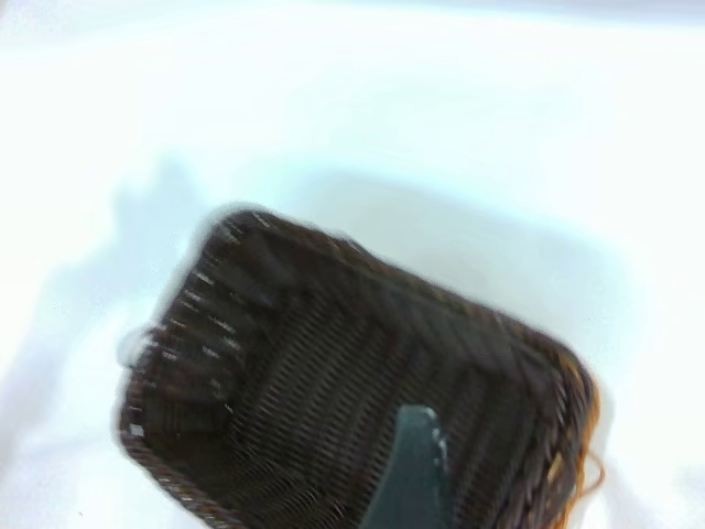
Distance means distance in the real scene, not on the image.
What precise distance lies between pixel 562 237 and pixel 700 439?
15.4cm

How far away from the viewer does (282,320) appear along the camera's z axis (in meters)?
0.541

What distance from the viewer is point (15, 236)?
0.706 metres

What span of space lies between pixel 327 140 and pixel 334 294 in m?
0.143

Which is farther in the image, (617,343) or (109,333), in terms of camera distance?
(109,333)

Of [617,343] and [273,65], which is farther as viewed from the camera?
[273,65]

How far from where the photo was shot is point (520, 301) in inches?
18.75

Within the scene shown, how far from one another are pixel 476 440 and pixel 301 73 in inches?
14.00

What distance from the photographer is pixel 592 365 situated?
44.7cm

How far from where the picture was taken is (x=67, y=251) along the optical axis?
67.0cm

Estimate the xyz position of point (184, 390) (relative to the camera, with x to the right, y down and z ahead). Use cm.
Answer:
(-12.3, 9.2, 51.0)

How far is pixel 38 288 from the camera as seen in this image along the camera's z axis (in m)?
0.674

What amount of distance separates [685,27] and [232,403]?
0.438 meters

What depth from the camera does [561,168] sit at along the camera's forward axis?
19.02 inches

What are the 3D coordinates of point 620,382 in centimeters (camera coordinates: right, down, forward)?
(17.8, 7.3, 43.8)

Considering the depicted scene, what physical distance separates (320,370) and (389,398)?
61 mm

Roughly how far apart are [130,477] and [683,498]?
42.4 cm

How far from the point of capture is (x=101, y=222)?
26.05 inches

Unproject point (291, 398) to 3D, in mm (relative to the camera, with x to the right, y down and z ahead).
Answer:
(-43, 100, 521)

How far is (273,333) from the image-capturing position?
54.1 cm
